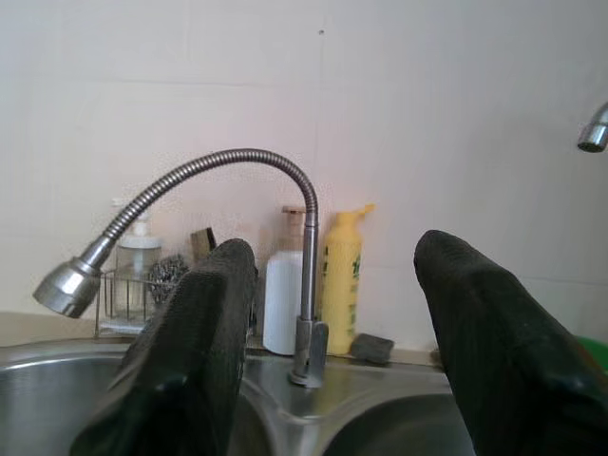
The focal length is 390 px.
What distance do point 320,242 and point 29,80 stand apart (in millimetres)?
492

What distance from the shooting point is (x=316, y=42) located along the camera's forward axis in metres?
0.55

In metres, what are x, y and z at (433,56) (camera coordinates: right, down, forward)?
(0.182, -0.236, 0.541)

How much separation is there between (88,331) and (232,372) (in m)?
0.55

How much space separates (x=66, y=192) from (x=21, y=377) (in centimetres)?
26.4

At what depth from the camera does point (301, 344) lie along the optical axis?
1.437 ft

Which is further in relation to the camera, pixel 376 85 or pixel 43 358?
pixel 376 85

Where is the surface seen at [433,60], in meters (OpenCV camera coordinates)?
(0.182, -0.231, 0.541)

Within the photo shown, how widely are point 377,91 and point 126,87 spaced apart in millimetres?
365

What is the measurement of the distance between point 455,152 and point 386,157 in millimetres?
97

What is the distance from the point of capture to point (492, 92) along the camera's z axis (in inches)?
21.21

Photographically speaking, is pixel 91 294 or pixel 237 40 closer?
pixel 91 294

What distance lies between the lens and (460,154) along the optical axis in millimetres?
542

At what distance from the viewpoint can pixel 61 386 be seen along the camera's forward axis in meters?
0.43

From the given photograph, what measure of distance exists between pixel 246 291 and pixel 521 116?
577 millimetres

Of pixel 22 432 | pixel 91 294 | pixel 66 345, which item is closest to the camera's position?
pixel 91 294

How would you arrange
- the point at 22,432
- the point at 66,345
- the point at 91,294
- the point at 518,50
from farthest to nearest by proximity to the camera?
1. the point at 518,50
2. the point at 66,345
3. the point at 22,432
4. the point at 91,294

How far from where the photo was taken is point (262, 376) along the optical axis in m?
0.45

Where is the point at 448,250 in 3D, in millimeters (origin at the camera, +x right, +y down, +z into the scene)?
(34, 6, 90)

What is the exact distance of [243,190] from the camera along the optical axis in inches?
21.96

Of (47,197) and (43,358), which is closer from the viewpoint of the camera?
(43,358)

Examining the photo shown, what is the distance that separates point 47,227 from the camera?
1.871 feet

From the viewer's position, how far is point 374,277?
1.801 ft
